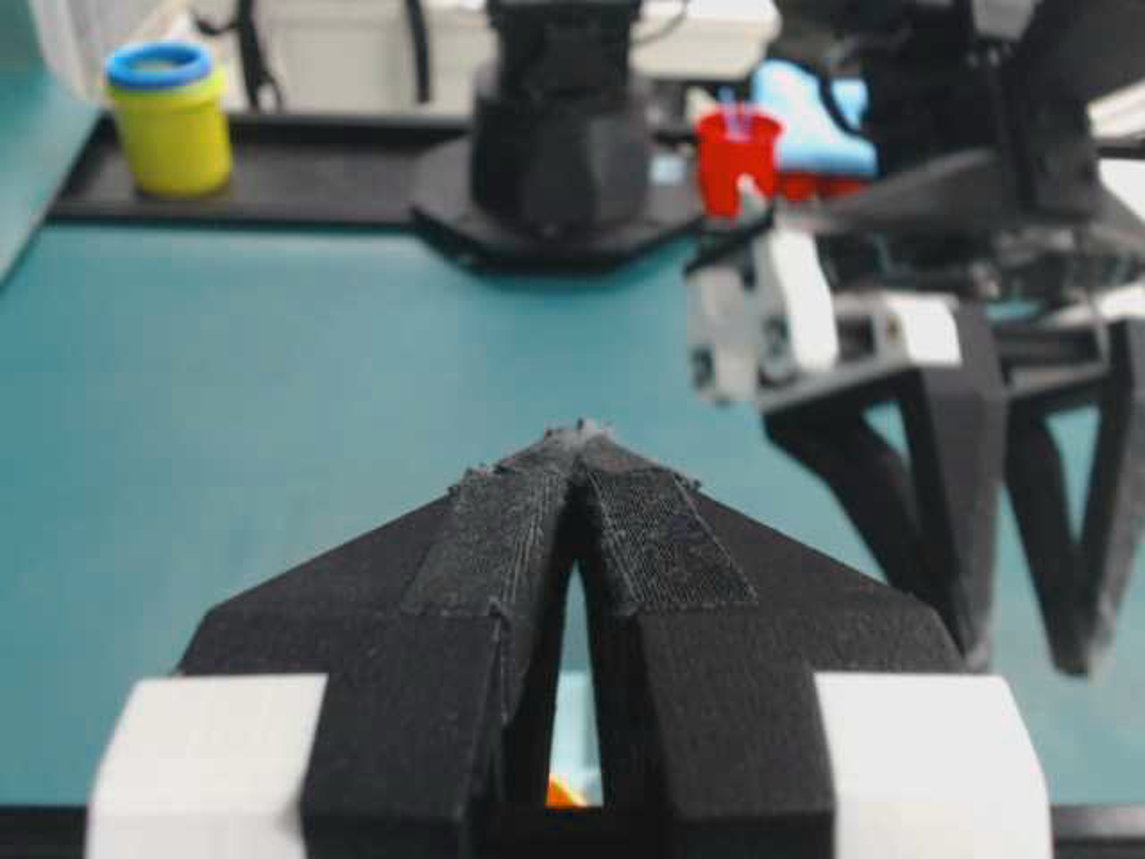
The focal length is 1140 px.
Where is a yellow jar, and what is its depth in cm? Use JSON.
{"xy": [165, 117], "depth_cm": 65.5}
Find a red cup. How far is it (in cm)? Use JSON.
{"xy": [737, 158], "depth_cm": 72.1}
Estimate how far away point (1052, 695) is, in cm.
41.7
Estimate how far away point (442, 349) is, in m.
0.580
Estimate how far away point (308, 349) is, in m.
0.572
